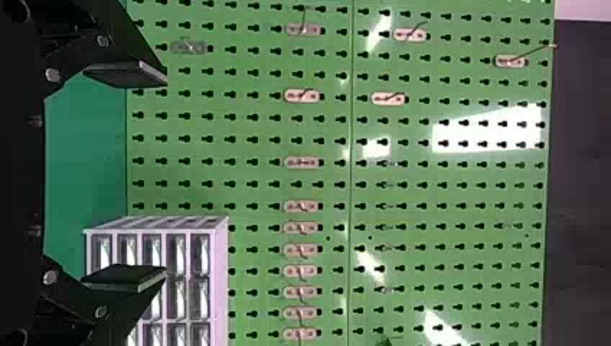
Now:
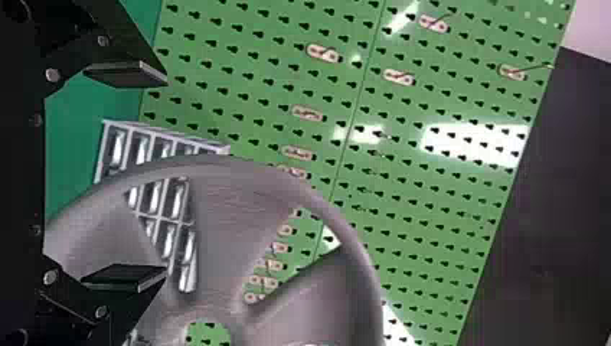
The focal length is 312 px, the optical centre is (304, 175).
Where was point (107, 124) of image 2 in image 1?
[88, 234]
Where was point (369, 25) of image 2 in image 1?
[343, 54]
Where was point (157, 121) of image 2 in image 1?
[147, 210]
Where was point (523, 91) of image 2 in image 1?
[529, 77]
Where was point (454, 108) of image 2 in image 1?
[458, 115]
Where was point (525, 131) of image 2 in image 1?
[544, 119]
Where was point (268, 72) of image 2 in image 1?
[250, 130]
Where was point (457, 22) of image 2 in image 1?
[435, 26]
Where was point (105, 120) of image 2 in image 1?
[87, 230]
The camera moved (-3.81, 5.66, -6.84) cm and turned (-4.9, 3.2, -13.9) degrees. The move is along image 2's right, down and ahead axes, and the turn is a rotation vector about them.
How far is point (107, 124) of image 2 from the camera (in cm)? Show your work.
Same point in image 1: (88, 234)
Lens distortion: small
Corrected for the turn = (88, 234) rotated by (4.9, -3.2, 13.9) degrees = (58, 151)
Shift in x = 58 - 107 = -49 px
Pixels from centre = 58 - 304 = -246 px
Depth = (focal length * move right - pixels from centre * move ahead) / shift = (312 * (-3.81) - (-246) * (-6.84)) / (-49) = (-1188.72 - 1682.64) / (-49) = -2871.36 / (-49) = 58.6 cm
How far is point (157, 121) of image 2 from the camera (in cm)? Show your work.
Same point in image 1: (147, 210)
Lens distortion: small
Corrected for the turn = (147, 210) rotated by (4.9, -3.2, 13.9) degrees = (124, 142)
Shift in x = 124 - 157 = -33 px
Pixels from centre = 124 - 304 = -180 px
Depth = (focal length * move right - pixels from centre * move ahead) / shift = (312 * (-3.81) - (-180) * (-6.84)) / (-33) = (-1188.72 - 1231.2) / (-33) = -2419.92 / (-33) = 73.3 cm
